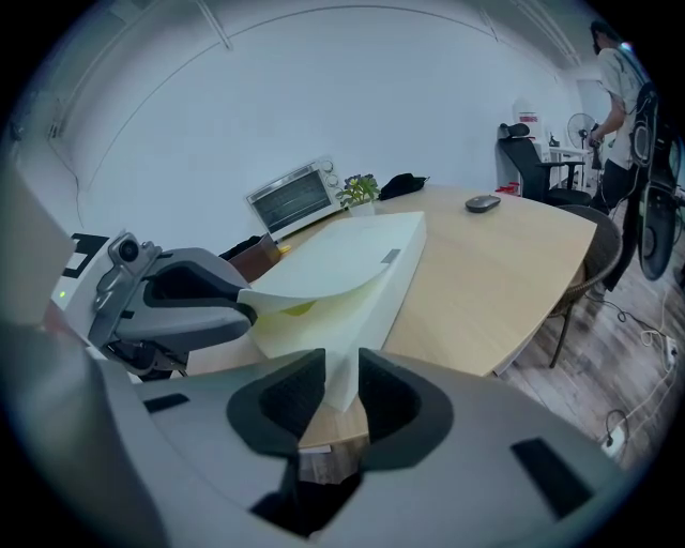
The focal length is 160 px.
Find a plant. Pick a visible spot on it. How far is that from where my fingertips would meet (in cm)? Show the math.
Where the fingertips would meet: at (331, 347), depth ≈ 10.7 cm
Plant: at (358, 189), depth ≈ 41.5 cm
Ahead = object depth - fingertip depth = 41.5 - 10.7 = 30.8 cm
Right of the fingertips ≈ 5.2 cm
Down from the fingertips ≈ -27.6 cm
Total distance = √(ahead² + right² + down²) = √(30.8² + 5.2² + (-27.6)²) = 41.7 cm
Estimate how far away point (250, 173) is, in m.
0.754
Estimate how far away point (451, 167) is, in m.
0.946
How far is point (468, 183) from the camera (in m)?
1.030
